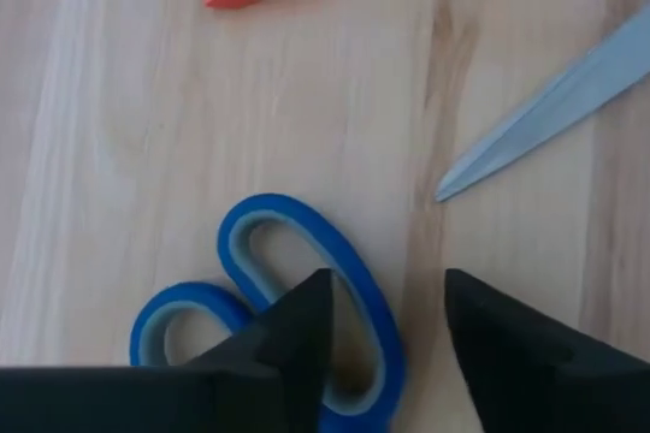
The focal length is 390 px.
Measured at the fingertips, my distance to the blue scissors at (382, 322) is 1 cm.
